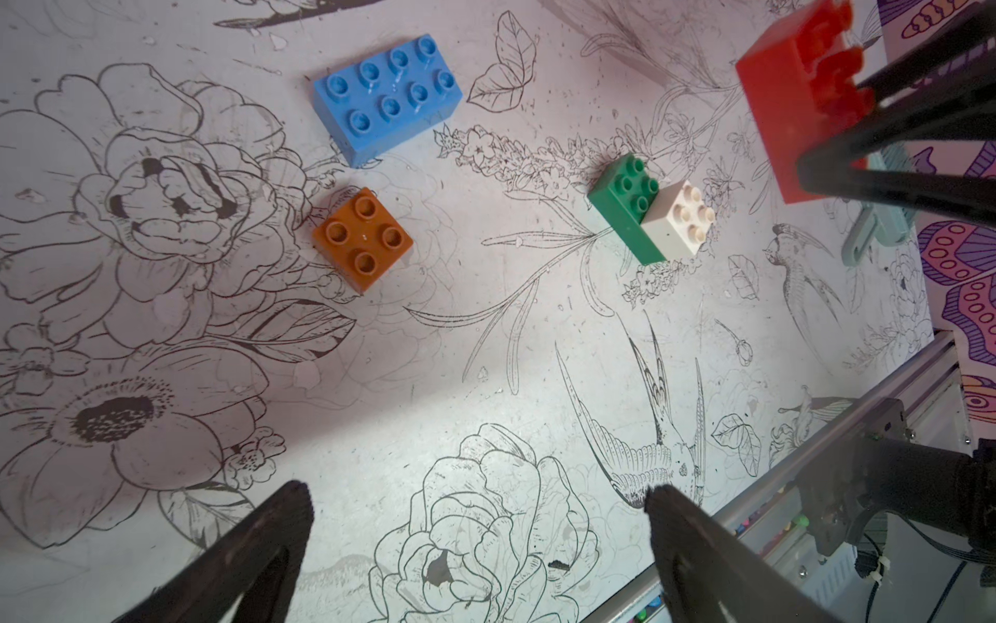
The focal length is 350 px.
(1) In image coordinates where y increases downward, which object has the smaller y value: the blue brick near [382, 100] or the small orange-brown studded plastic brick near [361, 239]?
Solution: the blue brick
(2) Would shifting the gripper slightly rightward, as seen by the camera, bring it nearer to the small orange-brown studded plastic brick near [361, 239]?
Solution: no
